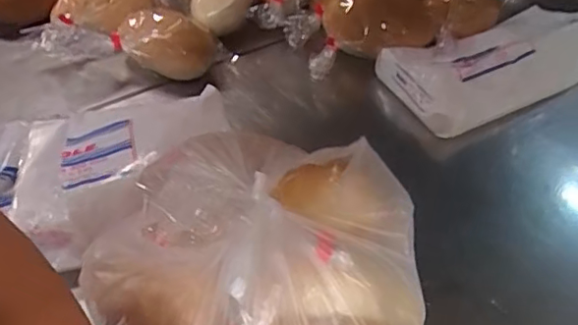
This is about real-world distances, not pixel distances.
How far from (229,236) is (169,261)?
0.036 metres

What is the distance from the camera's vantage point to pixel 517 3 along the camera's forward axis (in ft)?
2.980

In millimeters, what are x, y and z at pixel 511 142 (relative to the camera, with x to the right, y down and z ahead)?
(275, -24, 714)

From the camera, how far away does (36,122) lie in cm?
66.9

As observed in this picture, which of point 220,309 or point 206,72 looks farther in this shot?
point 206,72

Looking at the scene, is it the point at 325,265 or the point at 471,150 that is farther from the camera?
the point at 471,150

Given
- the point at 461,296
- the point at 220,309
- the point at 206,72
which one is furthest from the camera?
the point at 206,72

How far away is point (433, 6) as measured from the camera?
2.755 feet

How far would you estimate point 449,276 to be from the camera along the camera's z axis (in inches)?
23.29

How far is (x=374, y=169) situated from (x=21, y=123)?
444 millimetres

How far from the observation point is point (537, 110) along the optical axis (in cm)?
76.9

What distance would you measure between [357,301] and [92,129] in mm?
386

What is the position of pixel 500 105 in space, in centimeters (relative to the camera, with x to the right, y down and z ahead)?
(26.2, -7.0, 71.9)

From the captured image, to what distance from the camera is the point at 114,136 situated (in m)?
0.609

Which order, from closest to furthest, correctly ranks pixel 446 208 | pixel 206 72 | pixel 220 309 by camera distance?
pixel 220 309 < pixel 446 208 < pixel 206 72

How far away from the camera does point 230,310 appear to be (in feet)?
1.076

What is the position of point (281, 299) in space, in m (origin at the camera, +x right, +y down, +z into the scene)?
(-0.004, 0.081, 0.342)

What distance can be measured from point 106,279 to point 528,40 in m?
0.614

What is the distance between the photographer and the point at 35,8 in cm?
82.1

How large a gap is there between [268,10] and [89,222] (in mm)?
425

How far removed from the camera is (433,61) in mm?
770

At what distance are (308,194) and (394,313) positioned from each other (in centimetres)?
9.8

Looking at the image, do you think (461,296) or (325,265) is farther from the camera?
(461,296)
